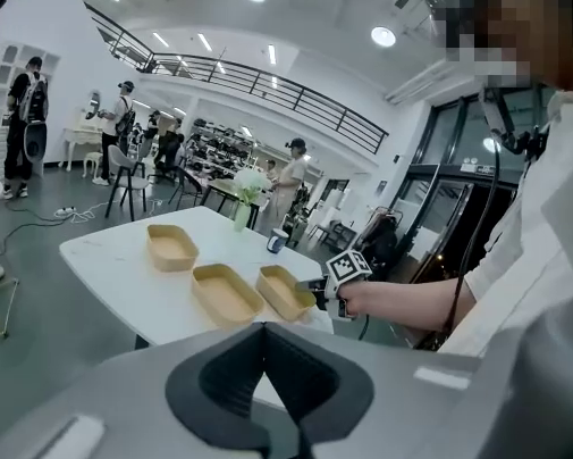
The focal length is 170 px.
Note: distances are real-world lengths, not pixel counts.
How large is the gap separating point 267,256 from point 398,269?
9.779 ft

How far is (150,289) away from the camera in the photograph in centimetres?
27.1

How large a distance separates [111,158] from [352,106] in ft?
16.431

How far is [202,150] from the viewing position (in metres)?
4.195

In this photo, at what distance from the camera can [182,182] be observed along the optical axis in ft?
7.085

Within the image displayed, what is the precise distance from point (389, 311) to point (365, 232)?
3183mm

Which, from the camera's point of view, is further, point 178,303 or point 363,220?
point 363,220

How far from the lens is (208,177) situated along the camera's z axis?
14.295 feet

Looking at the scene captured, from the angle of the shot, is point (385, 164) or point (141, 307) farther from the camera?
point (385, 164)

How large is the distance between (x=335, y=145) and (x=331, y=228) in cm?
208.5

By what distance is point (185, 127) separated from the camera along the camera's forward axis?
3.829 m

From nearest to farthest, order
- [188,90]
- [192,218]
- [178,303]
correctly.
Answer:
[178,303] < [192,218] < [188,90]

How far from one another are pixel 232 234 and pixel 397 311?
24.63 inches

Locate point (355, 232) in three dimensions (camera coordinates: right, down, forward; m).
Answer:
(1.645, 0.056, 3.992)

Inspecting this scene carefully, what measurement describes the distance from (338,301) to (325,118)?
4.725 m

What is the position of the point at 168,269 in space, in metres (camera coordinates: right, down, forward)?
(-0.272, 0.092, 0.335)

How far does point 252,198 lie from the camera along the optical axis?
69.4 centimetres

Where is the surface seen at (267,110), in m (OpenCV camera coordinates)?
(-0.408, -2.963, 3.811)

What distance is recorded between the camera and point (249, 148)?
14.171ft

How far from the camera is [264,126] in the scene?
4223 millimetres

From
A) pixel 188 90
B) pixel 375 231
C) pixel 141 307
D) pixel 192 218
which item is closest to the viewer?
pixel 141 307

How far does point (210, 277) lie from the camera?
0.387 metres

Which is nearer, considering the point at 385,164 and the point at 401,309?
the point at 401,309
